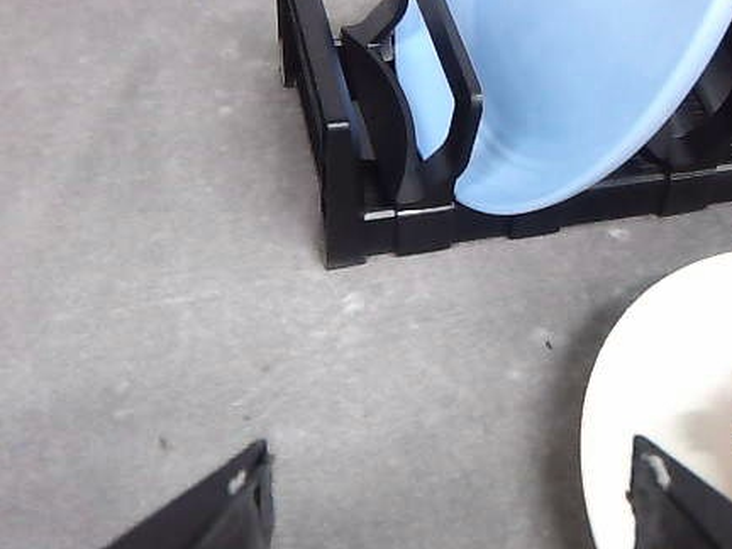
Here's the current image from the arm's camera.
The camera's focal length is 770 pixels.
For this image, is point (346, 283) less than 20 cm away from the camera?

no

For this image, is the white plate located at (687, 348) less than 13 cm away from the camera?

no

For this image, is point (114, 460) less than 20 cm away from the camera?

no

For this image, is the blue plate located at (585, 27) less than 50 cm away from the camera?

yes

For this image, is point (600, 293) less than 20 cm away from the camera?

no

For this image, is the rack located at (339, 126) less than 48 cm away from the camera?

yes

